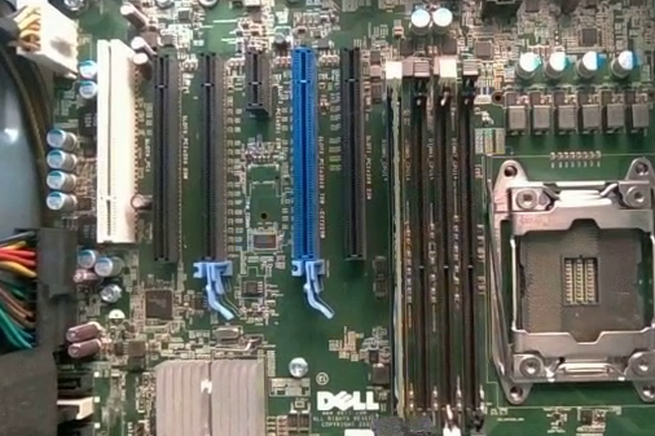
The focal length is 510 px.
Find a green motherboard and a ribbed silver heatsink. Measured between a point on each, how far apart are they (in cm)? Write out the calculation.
Green motherboard: pixel (354, 346), depth ≈ 22.1 cm
Ribbed silver heatsink: pixel (211, 409), depth ≈ 21.3 cm
Gap in the image plane ≈ 6.5 cm
Depth gap = 22.1 − 21.3 = 0.8 cm
Straight-line distance = √(gap in the image plane² + depth gap²) = √(6.5² + 0.8²) = 6.5 cm
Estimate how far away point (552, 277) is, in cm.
21.6
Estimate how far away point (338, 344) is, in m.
0.221
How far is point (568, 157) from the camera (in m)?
0.220
